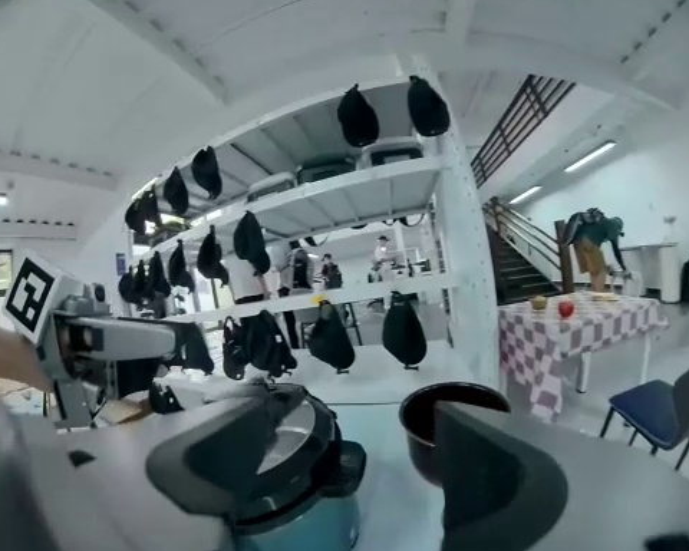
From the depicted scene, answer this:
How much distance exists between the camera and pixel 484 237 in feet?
2.208

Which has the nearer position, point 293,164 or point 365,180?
point 365,180

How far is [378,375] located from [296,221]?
893 mm

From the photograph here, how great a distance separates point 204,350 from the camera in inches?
35.80

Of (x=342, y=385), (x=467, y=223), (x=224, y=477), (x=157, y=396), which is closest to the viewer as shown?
(x=224, y=477)

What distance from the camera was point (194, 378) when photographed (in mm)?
980

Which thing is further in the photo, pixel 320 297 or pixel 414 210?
pixel 414 210

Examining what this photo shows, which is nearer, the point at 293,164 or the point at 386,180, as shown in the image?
the point at 386,180

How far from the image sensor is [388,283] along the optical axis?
734 millimetres

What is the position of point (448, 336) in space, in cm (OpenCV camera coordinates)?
(62.6, 35.8, 118.6)

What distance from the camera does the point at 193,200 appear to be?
145.7cm

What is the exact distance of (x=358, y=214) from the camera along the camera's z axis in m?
1.264

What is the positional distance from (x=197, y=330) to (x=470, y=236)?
125.2 cm

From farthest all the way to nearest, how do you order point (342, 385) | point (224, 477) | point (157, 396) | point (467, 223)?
point (157, 396)
point (342, 385)
point (467, 223)
point (224, 477)

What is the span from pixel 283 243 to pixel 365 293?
3.071ft

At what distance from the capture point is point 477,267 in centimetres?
67.1

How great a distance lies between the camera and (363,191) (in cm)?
88.5

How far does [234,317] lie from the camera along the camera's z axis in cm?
87.9

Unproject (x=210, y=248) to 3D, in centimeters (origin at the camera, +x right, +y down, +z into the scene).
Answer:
(-58.3, -12.5, 86.5)

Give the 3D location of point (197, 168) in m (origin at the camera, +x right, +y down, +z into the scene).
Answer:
(-0.675, -0.508, 0.854)

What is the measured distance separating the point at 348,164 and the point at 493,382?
3.613 feet

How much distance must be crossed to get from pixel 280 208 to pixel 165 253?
0.751 m

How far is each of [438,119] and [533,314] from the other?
3.163 ft
